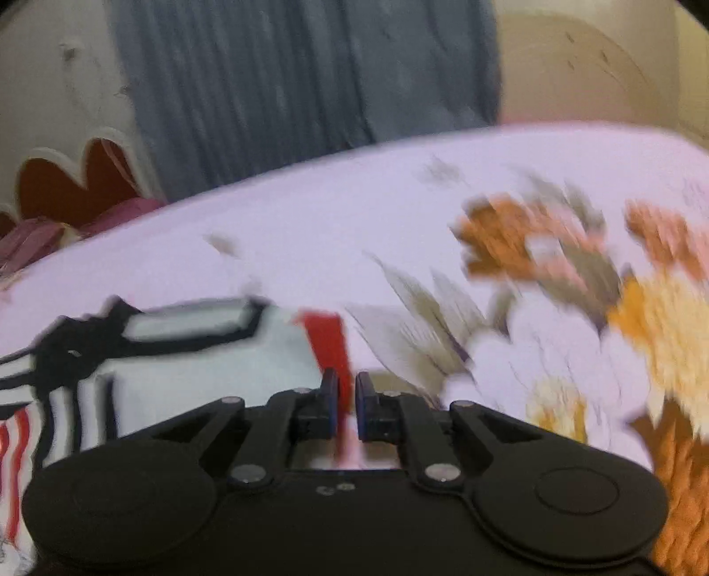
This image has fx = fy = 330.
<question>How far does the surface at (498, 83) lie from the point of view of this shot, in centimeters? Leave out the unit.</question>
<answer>107.0</answer>
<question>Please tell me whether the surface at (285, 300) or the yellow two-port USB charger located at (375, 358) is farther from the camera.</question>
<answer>No yellow two-port USB charger in view.</answer>
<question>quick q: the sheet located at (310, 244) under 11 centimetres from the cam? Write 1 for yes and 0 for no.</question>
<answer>0</answer>
